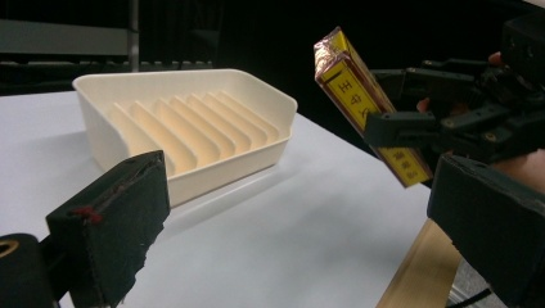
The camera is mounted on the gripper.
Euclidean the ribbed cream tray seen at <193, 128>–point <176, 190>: 7.8 cm.
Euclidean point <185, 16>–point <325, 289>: 249.2 cm.
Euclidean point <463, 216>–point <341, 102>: 10.9 cm.
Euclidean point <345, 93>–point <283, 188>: 21.8 cm.
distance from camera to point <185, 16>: 227.0 cm.
